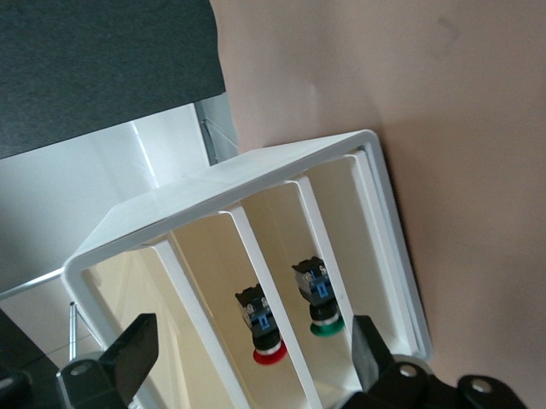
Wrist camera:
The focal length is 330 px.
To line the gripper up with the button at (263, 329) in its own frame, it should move 3 millimeters left and 80 millimeters down.
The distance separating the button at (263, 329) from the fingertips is 192 millimeters.
